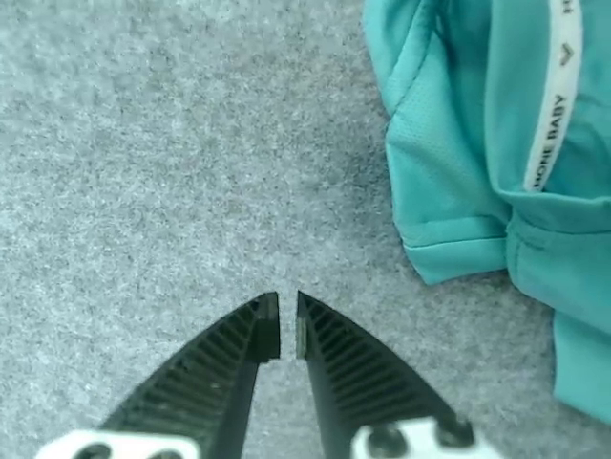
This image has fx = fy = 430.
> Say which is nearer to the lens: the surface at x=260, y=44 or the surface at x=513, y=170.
surface at x=513, y=170
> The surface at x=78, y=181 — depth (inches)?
7.1
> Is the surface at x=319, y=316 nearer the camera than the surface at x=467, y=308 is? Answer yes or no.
yes
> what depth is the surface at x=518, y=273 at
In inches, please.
5.8
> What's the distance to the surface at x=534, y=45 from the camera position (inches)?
4.3
